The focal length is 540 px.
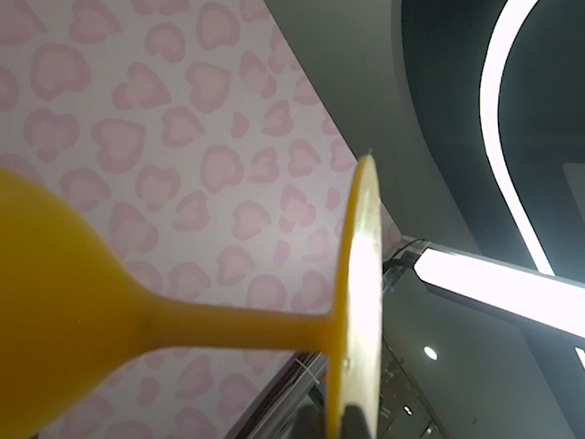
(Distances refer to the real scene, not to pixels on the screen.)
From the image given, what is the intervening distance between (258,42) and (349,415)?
79.2 centimetres

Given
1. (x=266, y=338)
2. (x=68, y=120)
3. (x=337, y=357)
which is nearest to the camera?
(x=337, y=357)

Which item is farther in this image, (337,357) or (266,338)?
(266,338)

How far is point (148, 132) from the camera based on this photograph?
761 millimetres

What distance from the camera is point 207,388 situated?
850 millimetres

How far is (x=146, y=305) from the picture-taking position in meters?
0.124

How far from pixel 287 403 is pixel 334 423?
823mm

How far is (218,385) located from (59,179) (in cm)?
36.7

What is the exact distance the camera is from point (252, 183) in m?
0.850

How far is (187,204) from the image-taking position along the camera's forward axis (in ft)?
2.635

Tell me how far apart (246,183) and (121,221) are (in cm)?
19.0

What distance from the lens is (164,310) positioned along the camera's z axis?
126mm

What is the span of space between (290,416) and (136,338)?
2.632 ft

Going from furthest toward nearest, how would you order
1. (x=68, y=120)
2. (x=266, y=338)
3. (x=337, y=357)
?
(x=68, y=120), (x=266, y=338), (x=337, y=357)

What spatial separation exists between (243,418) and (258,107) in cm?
44.7

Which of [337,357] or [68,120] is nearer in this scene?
[337,357]

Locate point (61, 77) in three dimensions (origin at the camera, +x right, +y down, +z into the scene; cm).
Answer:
(-29.6, -17.5, 69.4)

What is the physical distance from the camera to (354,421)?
0.299 ft

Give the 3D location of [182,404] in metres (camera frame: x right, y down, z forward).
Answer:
(-0.155, 0.241, 0.835)

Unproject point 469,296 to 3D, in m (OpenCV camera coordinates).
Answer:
(0.262, 0.101, 0.797)

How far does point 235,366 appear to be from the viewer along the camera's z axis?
870 mm

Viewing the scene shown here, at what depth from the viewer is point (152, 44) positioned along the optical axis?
29.27 inches
